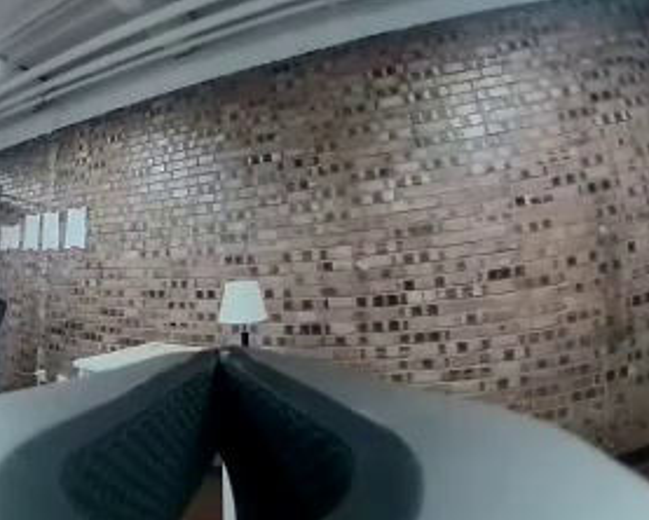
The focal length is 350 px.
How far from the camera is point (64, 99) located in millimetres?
2109

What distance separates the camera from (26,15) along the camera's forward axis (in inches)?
55.45

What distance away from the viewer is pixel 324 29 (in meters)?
1.73

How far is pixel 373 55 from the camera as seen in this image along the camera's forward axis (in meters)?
1.70

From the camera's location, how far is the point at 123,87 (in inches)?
78.36

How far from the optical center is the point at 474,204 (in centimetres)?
163.1

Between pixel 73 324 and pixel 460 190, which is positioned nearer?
pixel 460 190

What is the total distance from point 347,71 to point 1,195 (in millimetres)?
3057

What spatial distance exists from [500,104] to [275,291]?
56.08 inches

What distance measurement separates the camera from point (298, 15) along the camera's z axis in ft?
5.79

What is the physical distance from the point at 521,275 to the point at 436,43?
118.7 centimetres

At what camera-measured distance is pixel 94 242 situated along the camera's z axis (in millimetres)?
2007

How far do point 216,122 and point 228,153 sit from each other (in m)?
0.22

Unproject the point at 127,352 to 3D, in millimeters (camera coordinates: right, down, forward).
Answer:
(-940, 507, 1608)

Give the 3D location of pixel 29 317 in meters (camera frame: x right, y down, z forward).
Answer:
(-2.141, 0.568, 2.115)

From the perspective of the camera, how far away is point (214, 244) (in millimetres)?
1853

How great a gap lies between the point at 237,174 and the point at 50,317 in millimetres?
1740

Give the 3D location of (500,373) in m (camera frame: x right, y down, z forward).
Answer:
(0.781, 0.515, 1.608)

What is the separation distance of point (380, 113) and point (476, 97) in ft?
1.57

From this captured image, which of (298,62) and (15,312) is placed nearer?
(298,62)

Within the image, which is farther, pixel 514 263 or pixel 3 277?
pixel 3 277
